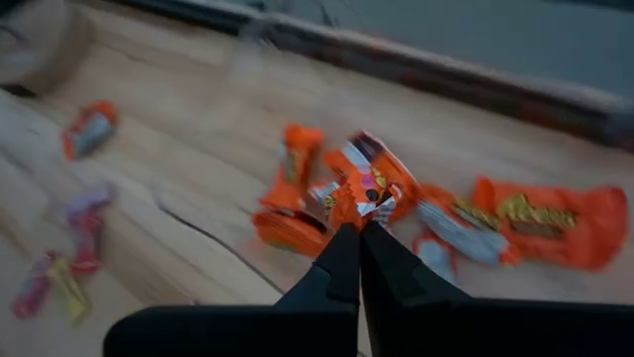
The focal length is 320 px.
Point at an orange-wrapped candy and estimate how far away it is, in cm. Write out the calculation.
Pixel: (562, 223)
Edges: (546, 261), (552, 187)
Apparent span = √((552 - 546)² + (261 - 187)²) = 74 px
Real span ≈ 4.6 cm
Depth = focal length · real span / apparent span = 320 · 4.6 / 74 = 19.9 cm
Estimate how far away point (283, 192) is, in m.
0.244
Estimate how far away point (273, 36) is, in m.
0.329
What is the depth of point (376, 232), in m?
0.095
